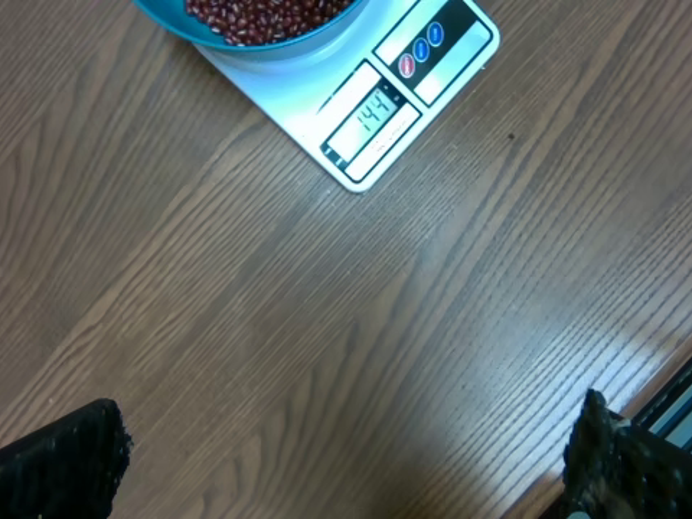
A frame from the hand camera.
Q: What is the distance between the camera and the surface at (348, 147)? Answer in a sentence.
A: The surface at (348, 147) sits 0.332 meters from the camera.
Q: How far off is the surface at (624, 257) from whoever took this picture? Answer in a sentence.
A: The z-distance from the camera to the surface at (624, 257) is 0.340 meters.
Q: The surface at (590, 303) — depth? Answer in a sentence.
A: The surface at (590, 303) sits 0.344 meters from the camera.
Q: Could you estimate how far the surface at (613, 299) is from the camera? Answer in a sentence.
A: From where the picture was taken, the surface at (613, 299) is about 0.342 meters away.
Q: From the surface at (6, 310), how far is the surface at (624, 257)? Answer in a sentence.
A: The surface at (624, 257) lies at a distance from the surface at (6, 310) of about 0.476 meters.
